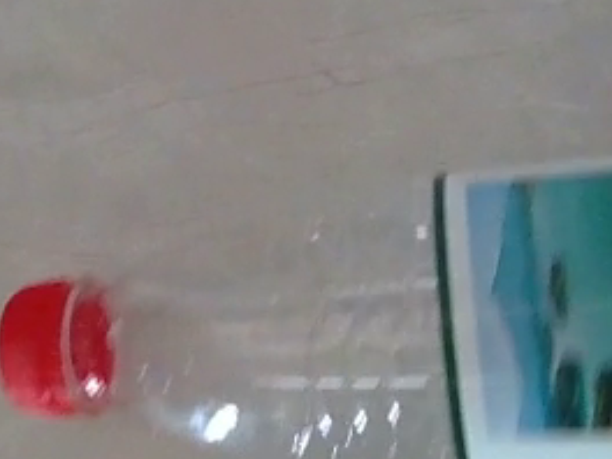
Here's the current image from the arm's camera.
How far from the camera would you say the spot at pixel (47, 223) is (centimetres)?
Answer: I'd estimate 25.3 centimetres.
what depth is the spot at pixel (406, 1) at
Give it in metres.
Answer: It's about 0.242 metres away.
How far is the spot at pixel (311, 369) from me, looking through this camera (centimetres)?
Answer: The depth is 23.1 centimetres.
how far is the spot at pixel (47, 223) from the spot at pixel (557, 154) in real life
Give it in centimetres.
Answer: Around 13.6 centimetres.
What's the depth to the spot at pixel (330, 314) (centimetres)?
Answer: Looks like 23.2 centimetres.
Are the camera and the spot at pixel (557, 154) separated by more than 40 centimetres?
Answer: no
